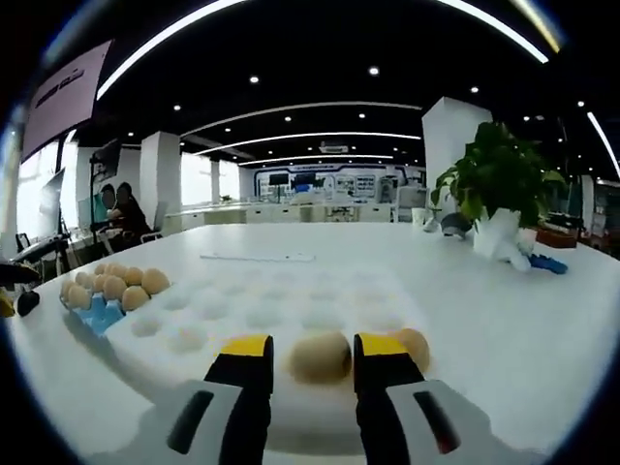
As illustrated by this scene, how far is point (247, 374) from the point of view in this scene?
0.208 feet

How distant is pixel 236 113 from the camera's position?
3.567 metres

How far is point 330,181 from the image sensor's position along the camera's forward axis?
646.9 centimetres

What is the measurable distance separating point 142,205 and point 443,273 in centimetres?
516.7

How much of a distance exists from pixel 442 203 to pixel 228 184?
18.680 ft

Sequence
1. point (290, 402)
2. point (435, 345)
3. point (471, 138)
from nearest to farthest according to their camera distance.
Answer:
1. point (290, 402)
2. point (435, 345)
3. point (471, 138)

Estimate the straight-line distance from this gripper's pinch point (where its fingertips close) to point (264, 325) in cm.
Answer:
6.7

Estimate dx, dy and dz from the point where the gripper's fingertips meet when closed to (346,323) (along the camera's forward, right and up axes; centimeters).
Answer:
(3.8, 1.7, -1.7)

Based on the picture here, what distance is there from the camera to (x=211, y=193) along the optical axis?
18.607 feet

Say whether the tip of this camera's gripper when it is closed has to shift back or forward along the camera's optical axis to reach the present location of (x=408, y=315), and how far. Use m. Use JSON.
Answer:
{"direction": "forward", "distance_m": 0.040}

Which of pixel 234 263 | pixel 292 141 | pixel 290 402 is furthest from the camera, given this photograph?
pixel 292 141

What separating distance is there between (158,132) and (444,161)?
18.455ft

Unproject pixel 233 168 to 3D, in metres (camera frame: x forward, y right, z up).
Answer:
(5.878, -2.531, 2.297)

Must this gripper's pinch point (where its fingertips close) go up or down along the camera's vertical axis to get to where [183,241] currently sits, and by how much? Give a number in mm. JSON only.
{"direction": "up", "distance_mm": 49}

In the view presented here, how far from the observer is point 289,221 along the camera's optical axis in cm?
277.5

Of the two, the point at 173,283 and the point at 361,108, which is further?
the point at 361,108

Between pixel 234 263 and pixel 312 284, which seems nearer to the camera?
pixel 312 284

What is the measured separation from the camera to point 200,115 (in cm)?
324.6

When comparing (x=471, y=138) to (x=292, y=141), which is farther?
(x=292, y=141)

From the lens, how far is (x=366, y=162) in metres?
5.885

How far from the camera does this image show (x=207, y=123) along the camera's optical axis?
3.689 metres

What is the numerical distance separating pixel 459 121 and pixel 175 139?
5.792m

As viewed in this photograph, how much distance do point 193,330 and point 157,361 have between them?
4.8 centimetres

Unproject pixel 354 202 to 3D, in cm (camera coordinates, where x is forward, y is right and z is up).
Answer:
(281.6, 57.2, 52.5)

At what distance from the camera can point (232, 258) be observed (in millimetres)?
469

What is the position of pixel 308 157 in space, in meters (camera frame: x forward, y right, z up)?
(5.971, -0.153, 2.564)

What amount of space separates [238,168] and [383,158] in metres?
4.595
